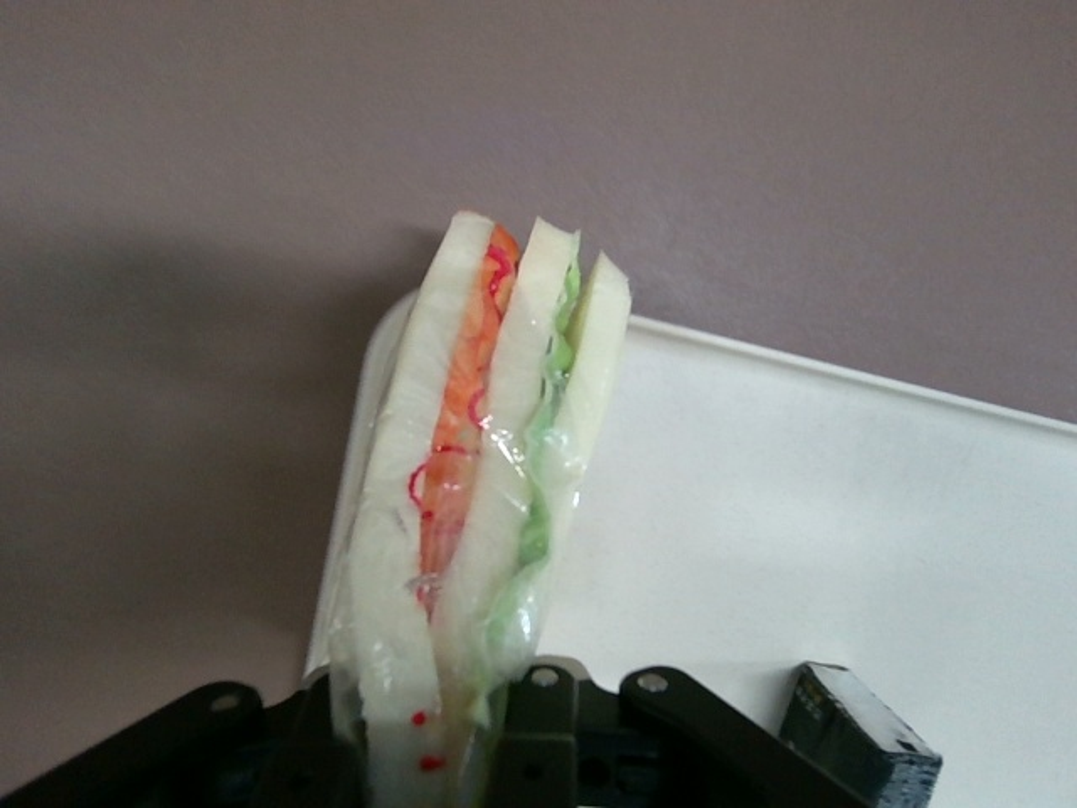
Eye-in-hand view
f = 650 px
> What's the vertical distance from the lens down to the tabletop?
22.6 cm
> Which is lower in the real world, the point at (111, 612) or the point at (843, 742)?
the point at (111, 612)
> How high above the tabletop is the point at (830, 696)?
2.2 cm
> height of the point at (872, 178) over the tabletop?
0.0 cm
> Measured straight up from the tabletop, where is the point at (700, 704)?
14.1 cm
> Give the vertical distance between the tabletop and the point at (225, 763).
13.6 cm
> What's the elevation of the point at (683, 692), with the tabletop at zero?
13.8 cm
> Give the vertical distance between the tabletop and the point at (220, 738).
13.7 cm
